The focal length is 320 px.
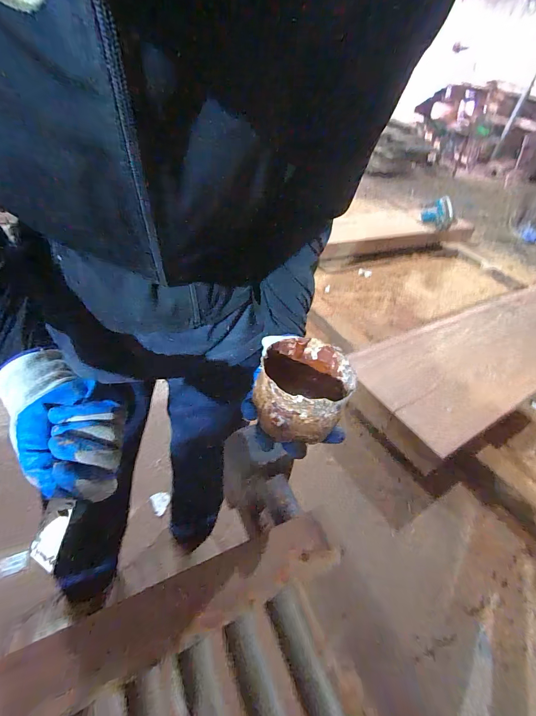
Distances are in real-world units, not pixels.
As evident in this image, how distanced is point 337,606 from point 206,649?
12.3 cm

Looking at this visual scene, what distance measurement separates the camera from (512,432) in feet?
4.89

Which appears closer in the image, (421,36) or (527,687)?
(421,36)

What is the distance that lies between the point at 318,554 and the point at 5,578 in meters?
0.99

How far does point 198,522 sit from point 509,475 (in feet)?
3.87

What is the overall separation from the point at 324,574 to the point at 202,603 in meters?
0.12

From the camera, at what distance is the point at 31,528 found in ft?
3.14

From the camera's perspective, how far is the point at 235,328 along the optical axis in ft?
1.43

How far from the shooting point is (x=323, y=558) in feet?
1.08

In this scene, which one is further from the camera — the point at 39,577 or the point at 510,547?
the point at 510,547

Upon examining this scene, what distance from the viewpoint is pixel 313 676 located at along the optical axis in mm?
265

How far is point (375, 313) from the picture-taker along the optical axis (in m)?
2.11

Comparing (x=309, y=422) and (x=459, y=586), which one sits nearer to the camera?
(x=309, y=422)

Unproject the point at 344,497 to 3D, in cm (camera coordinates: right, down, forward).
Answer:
(28.7, 52.3, 119.5)

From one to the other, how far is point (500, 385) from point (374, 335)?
28.49 inches

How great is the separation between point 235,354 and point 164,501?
81.2 centimetres

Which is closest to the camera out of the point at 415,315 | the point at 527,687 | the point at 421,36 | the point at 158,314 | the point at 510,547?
the point at 421,36

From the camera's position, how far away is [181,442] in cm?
65.8

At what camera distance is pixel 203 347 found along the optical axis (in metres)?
0.43

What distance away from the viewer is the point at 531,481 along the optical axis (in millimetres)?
1147

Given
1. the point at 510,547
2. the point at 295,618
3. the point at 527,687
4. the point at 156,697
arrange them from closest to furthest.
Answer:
the point at 156,697 < the point at 295,618 < the point at 527,687 < the point at 510,547

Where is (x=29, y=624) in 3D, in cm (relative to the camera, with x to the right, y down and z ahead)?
(-57.2, 63.7, 76.1)

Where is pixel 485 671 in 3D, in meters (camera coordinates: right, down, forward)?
(0.554, 0.800, 0.811)
